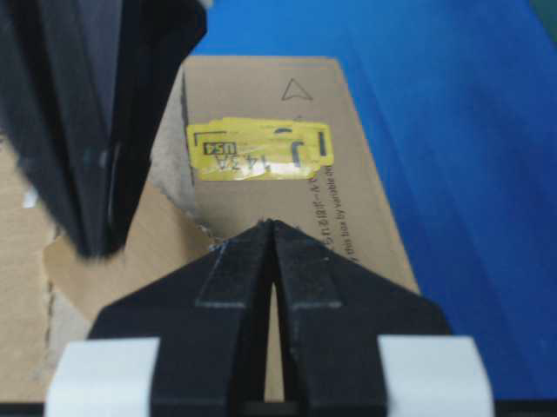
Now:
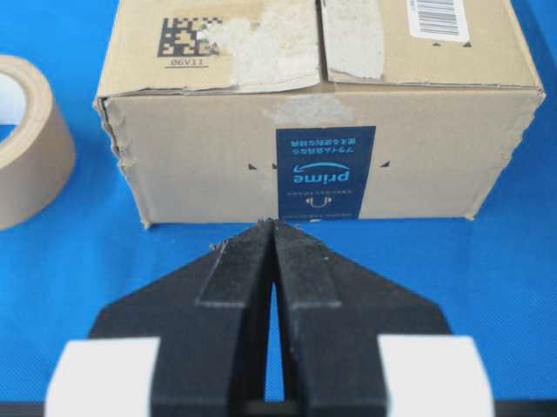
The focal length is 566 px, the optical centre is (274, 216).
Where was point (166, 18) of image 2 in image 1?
out of view
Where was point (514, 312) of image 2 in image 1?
out of view
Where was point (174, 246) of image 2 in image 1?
out of view
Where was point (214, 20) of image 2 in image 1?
out of view
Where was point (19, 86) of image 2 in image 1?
out of view
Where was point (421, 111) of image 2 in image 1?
out of view
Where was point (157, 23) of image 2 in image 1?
out of view
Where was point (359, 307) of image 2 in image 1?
on the gripper
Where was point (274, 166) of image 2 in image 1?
out of view
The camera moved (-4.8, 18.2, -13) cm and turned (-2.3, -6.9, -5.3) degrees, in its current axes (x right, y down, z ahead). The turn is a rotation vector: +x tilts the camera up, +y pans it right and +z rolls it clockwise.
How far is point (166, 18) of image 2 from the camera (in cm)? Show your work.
Match in image 1: out of view, so can't triangulate
Depth by eye ≈ 28.4 cm
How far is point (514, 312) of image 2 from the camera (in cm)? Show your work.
Match in image 1: out of view, so can't triangulate
Depth by eye ≈ 30.6 cm
